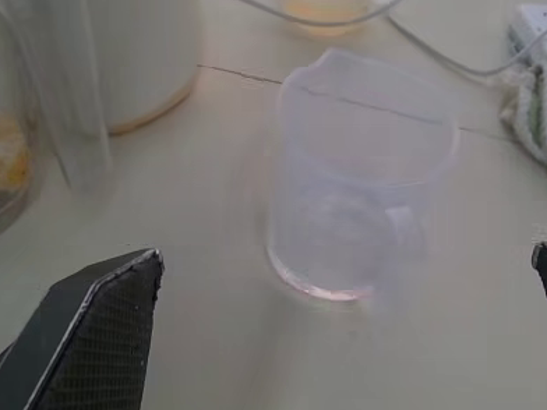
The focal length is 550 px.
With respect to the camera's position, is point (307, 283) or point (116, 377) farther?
point (307, 283)

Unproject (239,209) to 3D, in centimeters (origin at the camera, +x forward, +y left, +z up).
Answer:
(35.9, 2.2, -0.4)

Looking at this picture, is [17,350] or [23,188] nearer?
[17,350]

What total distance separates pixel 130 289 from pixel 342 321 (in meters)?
0.25

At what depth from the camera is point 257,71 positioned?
1.490 feet

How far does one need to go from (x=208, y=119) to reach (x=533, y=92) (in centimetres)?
27.3

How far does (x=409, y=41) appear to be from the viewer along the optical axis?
508mm

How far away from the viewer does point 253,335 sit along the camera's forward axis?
0.31 meters

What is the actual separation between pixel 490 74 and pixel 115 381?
1.602 ft

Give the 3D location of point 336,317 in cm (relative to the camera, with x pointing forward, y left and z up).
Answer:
(31.9, -3.8, -6.6)

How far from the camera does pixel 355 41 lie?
0.50 metres

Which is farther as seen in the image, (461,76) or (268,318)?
(461,76)

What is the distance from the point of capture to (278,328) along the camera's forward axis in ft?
1.02

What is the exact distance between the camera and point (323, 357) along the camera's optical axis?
30.2 cm

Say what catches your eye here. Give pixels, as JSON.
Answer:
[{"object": "clear measuring cup", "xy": [350, 188]}]

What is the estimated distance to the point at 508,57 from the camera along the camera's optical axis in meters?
0.51

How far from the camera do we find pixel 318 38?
49.2cm
